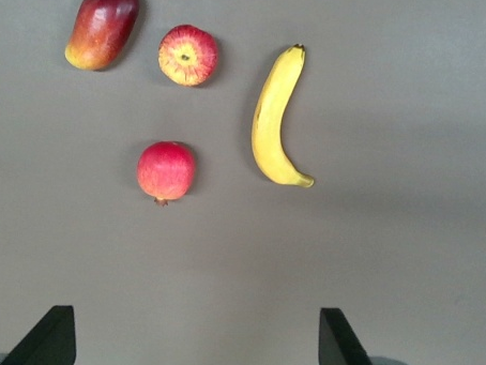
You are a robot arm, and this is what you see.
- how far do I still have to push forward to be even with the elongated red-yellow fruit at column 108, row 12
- 14.0 inches
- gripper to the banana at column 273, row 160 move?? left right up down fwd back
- right 3.0 inches; up 1.8 inches; forward 15.6 inches
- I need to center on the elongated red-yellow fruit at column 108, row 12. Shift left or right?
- left
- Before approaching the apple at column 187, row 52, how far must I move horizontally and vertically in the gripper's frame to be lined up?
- left 1.3 inches; up 6.9 inches
